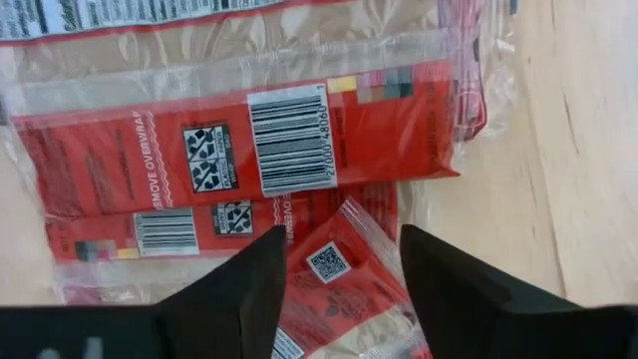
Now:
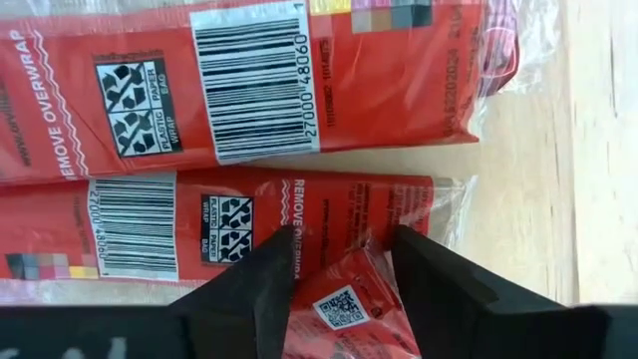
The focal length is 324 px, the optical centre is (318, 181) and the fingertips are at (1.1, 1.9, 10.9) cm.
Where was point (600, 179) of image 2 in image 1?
[572, 201]
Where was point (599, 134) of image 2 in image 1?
[566, 166]
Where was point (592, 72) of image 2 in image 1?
[551, 119]
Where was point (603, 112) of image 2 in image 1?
[567, 149]
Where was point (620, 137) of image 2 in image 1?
[585, 168]
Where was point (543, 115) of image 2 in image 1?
[515, 153]
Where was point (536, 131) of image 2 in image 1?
[511, 165]
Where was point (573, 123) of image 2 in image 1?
[543, 159]
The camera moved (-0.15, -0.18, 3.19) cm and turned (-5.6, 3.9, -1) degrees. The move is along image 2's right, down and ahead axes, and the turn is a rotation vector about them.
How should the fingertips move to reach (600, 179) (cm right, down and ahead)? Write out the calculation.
In image 1: (572, 201)
Lens distortion: small
Corrected for the turn = (572, 201) rotated by (5.6, -3.9, 1) degrees = (538, 173)
Disparity in x = 538 - 600 = -62 px
Pixels from centre = 538 - 318 = 220 px
Depth = (focal length * move right - pixels from centre * move ahead) / disparity = (324 * (-0.15) - 220 * 3.19) / (-62) = (-48.6 - 701.8) / (-62) = -750.4 / (-62) = 12.1 cm
Right of the camera ~ 10.7 cm
Down from the camera ~ -0.1 cm
Offset = (right, down, depth) - fingertips = (10.7, -0.1, 12.1) - (1.1, 1.9, 10.9) = (9.6, -2.0, 1.2) cm
Between the fingers? no
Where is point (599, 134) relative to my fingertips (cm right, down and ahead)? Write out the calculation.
In image 1: (566, 166)
Lens distortion: small
Corrected for the turn = (566, 166) rotated by (5.6, -3.9, 1) degrees = (535, 139)
Disparity in x = 535 - 599 = -64 px
Pixels from centre = 535 - 318 = 217 px
Depth = (focal length * move right - pixels from centre * move ahead) / disparity = (324 * (-0.15) - 217 * 3.19) / (-64) = (-48.6 - 692.23) / (-64) = -740.83 / (-64) = 11.6 cm
Right of the camera = (x - centre x) * depth / focal length = (599 - 318) * 11.6 / 324 = 10.1 cm
Down from the camera = (y - centre y) * depth / focal length = (134 - 181) * 11.6 / 324 = -1.7 cm
Offset = (right, down, depth) - fingertips = (10.1, -1.7, 11.6) - (1.1, 1.9, 10.9) = (9.0, -3.6, 0.7) cm
Between the fingers? no
